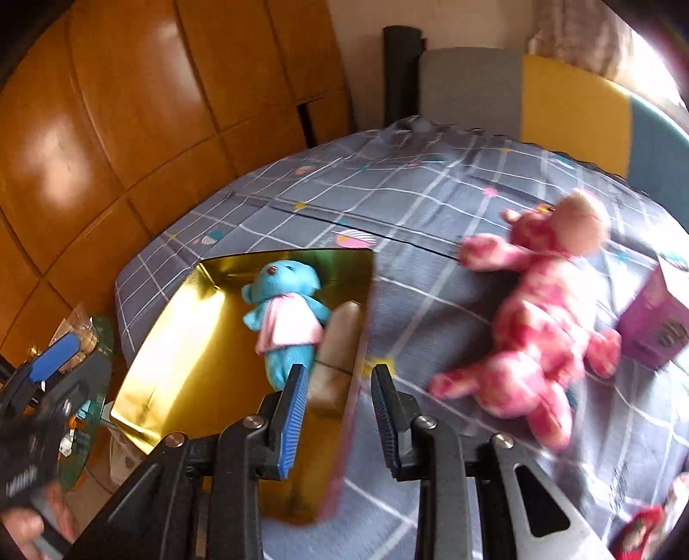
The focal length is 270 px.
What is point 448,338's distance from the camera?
0.825ft

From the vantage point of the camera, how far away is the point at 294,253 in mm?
325

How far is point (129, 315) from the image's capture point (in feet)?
1.353

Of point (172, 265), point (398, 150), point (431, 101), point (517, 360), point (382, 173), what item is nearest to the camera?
point (517, 360)

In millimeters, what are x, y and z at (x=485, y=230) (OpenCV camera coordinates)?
(224, -108, 350)

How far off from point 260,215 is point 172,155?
0.490m

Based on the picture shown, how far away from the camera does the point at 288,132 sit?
0.941 meters

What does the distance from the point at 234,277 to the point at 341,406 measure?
27.2 cm

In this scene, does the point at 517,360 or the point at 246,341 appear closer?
the point at 517,360

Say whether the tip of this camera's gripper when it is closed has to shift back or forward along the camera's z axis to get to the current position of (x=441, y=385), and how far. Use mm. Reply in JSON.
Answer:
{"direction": "forward", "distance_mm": 79}

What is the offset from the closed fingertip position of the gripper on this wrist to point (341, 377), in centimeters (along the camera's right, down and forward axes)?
(0.2, 3.0, 9.5)

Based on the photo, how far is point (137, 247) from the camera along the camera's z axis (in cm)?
66.9

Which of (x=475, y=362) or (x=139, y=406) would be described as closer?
(x=475, y=362)

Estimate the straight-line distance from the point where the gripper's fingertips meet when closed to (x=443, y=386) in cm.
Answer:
12.4

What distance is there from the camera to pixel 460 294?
283mm

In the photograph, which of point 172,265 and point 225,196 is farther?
point 225,196

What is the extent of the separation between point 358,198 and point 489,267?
33.1 cm

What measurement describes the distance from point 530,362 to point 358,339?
0.149m

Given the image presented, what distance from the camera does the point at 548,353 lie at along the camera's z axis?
0.503 feet

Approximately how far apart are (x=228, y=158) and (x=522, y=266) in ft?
3.153

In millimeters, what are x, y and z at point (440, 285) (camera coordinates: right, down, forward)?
(121, -19, 299)

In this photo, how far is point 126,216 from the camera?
0.601 m

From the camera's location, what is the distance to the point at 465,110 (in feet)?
2.057

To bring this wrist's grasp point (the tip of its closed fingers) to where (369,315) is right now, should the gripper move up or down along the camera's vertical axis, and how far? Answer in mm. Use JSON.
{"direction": "up", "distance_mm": 23}

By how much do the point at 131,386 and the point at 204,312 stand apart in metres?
0.163

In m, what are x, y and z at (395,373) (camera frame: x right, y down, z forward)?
(0.055, 0.069, 0.242)

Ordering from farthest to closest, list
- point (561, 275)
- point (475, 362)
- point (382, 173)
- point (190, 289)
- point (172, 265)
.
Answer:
point (382, 173), point (172, 265), point (190, 289), point (475, 362), point (561, 275)
